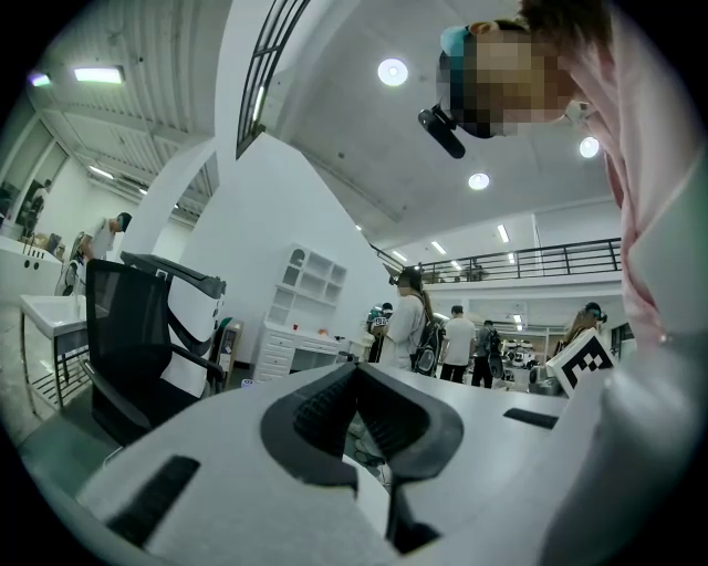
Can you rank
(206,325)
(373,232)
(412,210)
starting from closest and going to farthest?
(206,325), (412,210), (373,232)

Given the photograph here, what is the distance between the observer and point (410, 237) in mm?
6496

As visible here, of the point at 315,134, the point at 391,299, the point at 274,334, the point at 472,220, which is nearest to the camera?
the point at 274,334

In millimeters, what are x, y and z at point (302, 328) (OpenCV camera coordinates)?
(-727, 683, 2286)

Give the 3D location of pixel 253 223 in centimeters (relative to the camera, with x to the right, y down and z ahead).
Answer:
(-138.5, -80.5, 205.7)

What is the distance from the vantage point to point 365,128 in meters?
3.626

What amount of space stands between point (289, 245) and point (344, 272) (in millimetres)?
952

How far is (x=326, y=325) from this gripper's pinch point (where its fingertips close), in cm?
253.0

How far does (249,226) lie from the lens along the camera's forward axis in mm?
2023

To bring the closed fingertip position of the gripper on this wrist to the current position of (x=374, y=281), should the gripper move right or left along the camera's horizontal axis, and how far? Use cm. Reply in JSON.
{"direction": "right", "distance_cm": 40.9}

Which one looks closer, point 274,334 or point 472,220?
point 274,334

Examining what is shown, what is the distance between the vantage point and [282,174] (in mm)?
2301

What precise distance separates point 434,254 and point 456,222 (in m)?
1.668

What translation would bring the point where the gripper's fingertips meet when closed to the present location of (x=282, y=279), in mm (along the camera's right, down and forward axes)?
(-928, -83, 1965)

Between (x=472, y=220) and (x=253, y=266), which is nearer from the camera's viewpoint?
(x=253, y=266)

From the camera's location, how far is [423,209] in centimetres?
583.2

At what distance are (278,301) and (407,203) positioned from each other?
584.8 centimetres

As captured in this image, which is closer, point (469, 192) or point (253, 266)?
point (253, 266)

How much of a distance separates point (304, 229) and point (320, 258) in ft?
1.774

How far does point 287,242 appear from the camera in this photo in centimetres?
231.4

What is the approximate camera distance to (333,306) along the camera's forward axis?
8.507 ft

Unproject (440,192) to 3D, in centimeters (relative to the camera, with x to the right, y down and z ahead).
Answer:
(294.5, -298.7, 484.7)

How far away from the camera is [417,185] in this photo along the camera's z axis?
194.29 inches

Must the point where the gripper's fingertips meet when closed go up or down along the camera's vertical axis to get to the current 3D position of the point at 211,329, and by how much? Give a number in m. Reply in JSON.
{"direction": "down", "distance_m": 0.289}

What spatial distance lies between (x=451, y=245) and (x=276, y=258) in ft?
22.039

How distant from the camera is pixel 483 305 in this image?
411.9 cm

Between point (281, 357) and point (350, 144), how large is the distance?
5.666 metres
